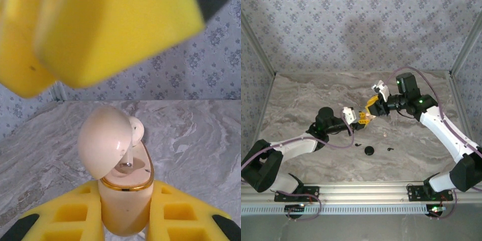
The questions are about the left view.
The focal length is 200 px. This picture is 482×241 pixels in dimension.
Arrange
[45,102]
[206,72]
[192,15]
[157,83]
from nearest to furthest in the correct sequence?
[192,15], [206,72], [157,83], [45,102]

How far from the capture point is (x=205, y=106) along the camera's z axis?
55.6cm

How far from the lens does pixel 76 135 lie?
1.762 feet

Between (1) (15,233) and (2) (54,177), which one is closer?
(1) (15,233)

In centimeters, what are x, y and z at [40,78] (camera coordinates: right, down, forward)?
(-2.7, -1.5, 6.8)

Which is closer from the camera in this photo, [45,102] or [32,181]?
[32,181]

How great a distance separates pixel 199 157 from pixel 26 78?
390mm

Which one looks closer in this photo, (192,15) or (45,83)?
(192,15)

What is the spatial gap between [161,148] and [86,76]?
1.338 ft

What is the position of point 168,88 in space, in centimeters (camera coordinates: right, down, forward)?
(16.6, -11.1, 68.8)

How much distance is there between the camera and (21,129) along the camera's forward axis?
613 millimetres

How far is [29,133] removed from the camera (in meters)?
0.587

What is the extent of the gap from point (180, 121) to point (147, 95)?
0.240 metres

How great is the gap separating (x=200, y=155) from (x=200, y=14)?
392 mm

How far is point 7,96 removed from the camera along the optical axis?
62.1 cm

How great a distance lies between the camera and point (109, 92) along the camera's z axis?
0.769 meters

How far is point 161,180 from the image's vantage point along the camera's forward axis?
0.363 meters

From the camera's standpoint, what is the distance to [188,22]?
0.046 meters

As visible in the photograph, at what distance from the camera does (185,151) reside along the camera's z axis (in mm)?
417

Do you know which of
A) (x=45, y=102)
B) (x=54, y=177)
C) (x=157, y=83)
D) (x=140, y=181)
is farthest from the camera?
(x=45, y=102)

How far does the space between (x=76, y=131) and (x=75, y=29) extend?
528 millimetres

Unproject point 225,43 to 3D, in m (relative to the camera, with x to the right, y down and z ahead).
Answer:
(0.304, -0.223, 0.563)

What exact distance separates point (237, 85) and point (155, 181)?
2.133 feet
